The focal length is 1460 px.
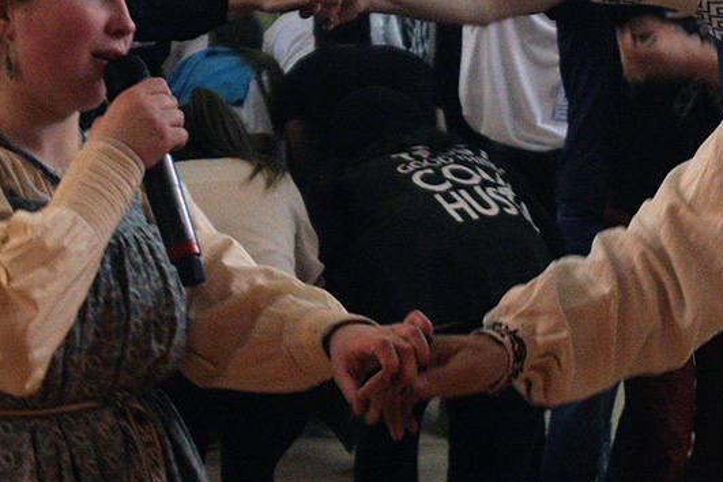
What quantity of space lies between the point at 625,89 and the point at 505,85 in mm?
1061

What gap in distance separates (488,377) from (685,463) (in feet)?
4.00

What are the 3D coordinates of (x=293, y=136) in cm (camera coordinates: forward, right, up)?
(343, -16, 24)

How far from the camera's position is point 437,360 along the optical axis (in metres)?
1.81

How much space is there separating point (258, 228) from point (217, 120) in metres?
0.30

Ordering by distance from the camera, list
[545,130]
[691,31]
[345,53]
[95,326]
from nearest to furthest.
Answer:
[95,326] < [691,31] < [345,53] < [545,130]

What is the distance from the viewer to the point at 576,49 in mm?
2914

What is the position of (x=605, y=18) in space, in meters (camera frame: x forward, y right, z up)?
(2.85, 0.48, 0.44)

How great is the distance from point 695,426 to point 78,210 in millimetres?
1779

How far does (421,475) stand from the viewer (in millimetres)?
4295

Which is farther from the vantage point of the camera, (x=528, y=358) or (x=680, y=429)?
(x=680, y=429)

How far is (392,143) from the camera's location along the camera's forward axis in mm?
2979

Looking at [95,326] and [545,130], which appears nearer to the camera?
[95,326]

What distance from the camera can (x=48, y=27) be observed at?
1687 mm

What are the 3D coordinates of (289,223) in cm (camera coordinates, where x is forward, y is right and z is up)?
(302, -15, 4)

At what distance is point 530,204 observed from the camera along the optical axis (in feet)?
10.7

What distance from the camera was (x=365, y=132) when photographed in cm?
304

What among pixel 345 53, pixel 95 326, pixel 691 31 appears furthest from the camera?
pixel 345 53

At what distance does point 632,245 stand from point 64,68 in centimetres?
69

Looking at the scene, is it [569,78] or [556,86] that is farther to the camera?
[556,86]

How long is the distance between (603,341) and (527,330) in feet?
0.31

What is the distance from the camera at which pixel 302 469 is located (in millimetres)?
4315

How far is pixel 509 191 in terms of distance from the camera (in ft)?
9.43
